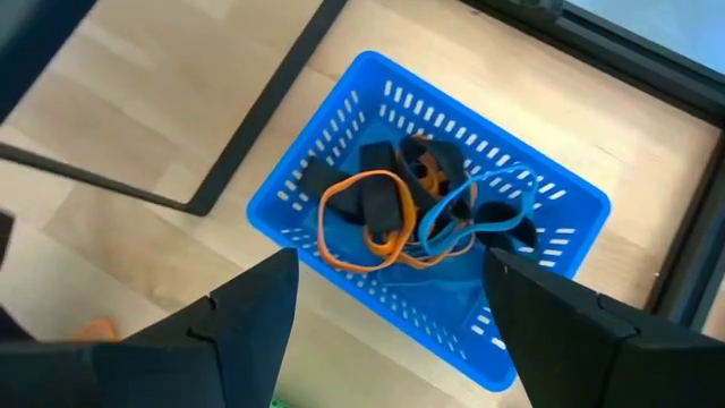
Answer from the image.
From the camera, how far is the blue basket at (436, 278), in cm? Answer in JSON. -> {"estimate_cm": 22.2}
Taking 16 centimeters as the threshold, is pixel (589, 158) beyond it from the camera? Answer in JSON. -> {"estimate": true}
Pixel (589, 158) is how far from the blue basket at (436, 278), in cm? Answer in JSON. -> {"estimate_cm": 13.4}
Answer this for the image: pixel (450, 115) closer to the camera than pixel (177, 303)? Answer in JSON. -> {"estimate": true}
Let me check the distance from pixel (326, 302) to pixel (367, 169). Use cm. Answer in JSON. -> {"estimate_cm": 8.8}
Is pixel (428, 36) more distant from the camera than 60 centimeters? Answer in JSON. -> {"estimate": false}
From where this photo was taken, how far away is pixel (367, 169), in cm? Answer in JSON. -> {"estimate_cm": 21.6}
